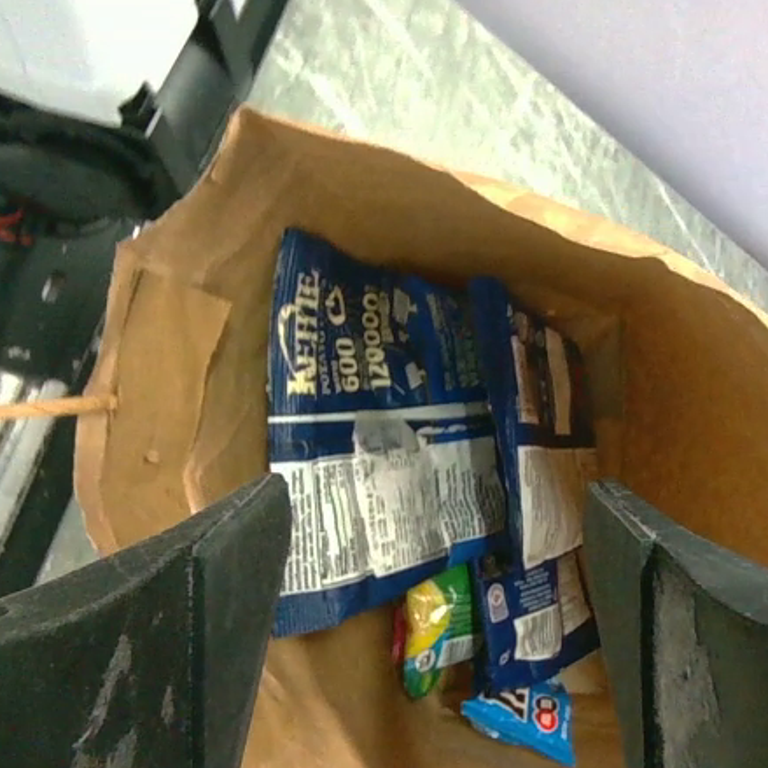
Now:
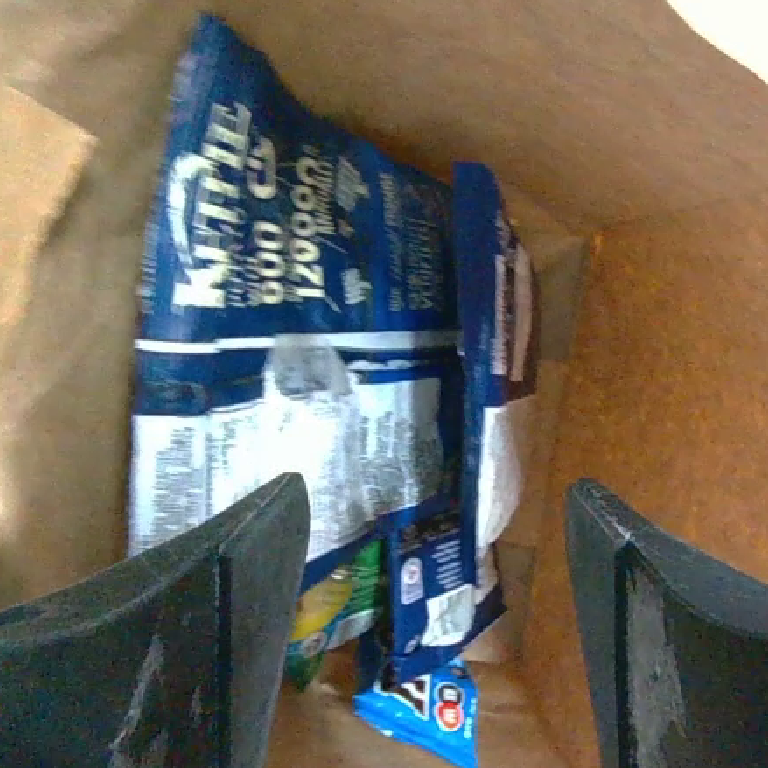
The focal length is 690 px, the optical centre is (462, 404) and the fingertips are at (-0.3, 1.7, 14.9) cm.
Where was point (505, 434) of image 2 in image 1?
[538, 467]
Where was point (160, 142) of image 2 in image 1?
[270, 301]
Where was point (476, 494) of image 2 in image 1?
[520, 513]
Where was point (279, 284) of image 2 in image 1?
[356, 377]
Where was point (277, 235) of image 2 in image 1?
[351, 346]
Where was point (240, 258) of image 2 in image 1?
[325, 362]
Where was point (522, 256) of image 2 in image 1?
[552, 336]
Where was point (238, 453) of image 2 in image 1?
[337, 488]
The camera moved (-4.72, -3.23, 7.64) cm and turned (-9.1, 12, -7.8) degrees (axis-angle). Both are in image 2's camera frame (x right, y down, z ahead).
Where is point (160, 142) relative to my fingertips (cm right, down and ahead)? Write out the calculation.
In image 1: (270, 301)
Lens distortion: small
With the camera's turn undone = (270, 301) rotated by (9.1, -12, 7.8) degrees = (116, 131)
Shift in x = 116 - 160 = -44 px
Pixels from centre = 116 - 462 = -346 px
Depth = (focal length * move right - pixels from centre * move ahead) / shift = (690 * (-4.72) - (-346) * 7.64) / (-44) = (-3256.8 - (-2643.44)) / (-44) = -613.36 / (-44) = 13.9 cm
Right of the camera = (x - centre x) * depth / focal length = (160 - 462) * 13.9 / 690 = -6.1 cm
Down from the camera = (y - centre y) * depth / focal length = (142 - 404) * 13.9 / 690 = -5.3 cm
Offset = (right, down, depth) - fingertips = (-6.1, -5.3, 13.9) - (-0.3, 1.7, 14.9) = (-5.8, -7.0, -1.0) cm
Between the fingers? no
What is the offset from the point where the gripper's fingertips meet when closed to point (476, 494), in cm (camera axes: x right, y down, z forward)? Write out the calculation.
In image 1: (520, 513)
Lens distortion: small
With the camera's turn undone = (520, 513) rotated by (9.1, -12, 7.8) degrees = (367, 400)
Shift in x = 367 - 476 = -109 px
Pixels from centre = 367 - 462 = -95 px
Depth = (focal length * move right - pixels from centre * move ahead) / shift = (690 * (-4.72) - (-95) * 7.64) / (-109) = (-3256.8 - (-725.8)) / (-109) = -2531 / (-109) = 23.2 cm
Right of the camera = (x - centre x) * depth / focal length = (476 - 462) * 23.2 / 690 = 0.5 cm
Down from the camera = (y - centre y) * depth / focal length = (494 - 404) * 23.2 / 690 = 3.0 cm
Offset = (right, down, depth) - fingertips = (0.5, 3.0, 23.2) - (-0.3, 1.7, 14.9) = (0.8, 1.3, 8.3) cm
Between the fingers? no
